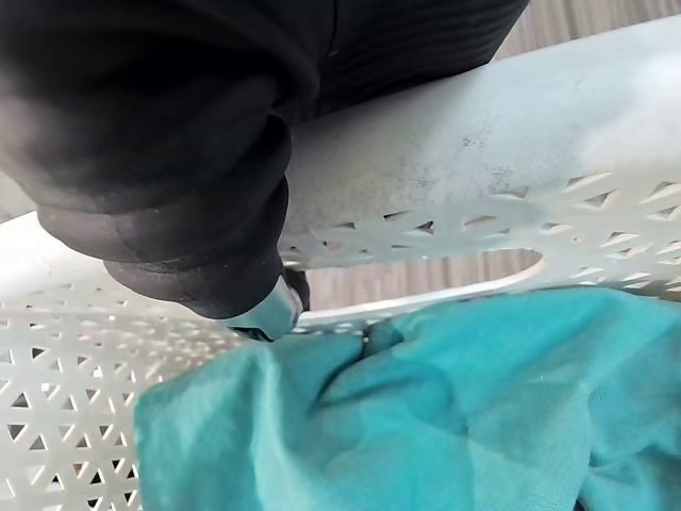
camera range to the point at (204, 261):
0.066 m.
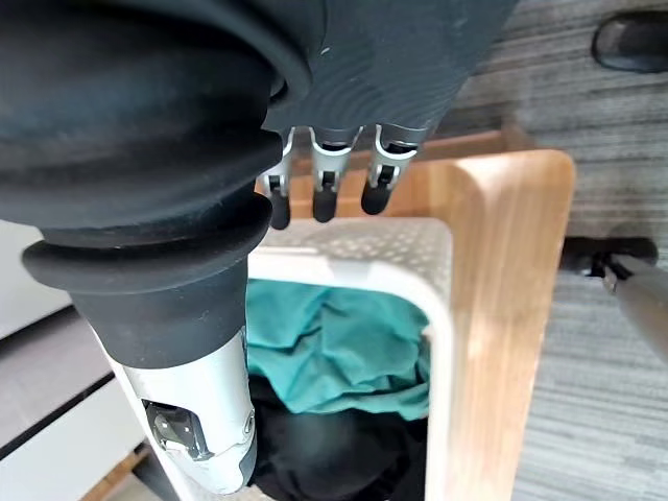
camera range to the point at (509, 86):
0.534 m.
